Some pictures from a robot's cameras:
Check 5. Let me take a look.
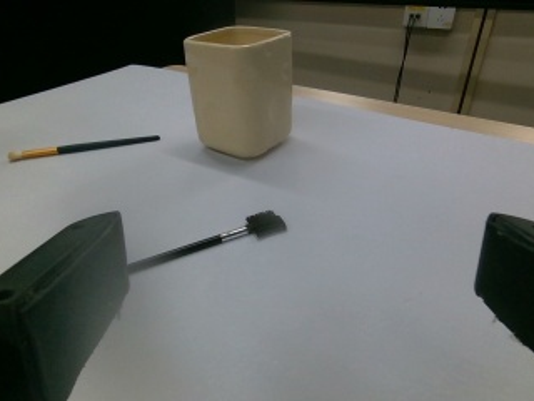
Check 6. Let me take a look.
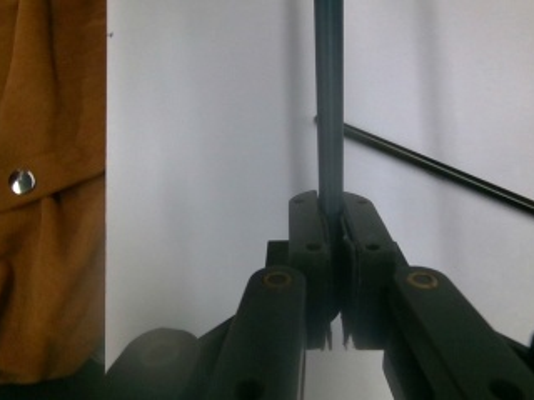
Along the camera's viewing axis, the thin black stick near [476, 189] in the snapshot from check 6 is 14.5 centimetres out.
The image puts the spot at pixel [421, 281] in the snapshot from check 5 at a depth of 22.7 centimetres.
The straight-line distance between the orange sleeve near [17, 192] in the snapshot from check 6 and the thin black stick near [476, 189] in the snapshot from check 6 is 25.1 centimetres.
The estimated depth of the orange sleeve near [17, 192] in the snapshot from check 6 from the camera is 22.9 centimetres.
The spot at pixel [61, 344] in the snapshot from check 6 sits 24.3 centimetres from the camera.
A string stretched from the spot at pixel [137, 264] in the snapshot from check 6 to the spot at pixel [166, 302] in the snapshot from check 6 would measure 2.3 centimetres.
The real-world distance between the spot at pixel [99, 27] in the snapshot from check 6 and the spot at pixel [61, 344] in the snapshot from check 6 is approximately 21.7 centimetres.
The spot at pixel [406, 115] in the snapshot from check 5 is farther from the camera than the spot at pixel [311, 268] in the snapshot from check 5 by 25.2 centimetres.
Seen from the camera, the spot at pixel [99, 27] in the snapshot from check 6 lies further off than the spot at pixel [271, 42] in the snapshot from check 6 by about 9.2 centimetres.
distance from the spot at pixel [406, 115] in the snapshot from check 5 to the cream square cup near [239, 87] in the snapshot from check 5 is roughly 27.8 centimetres
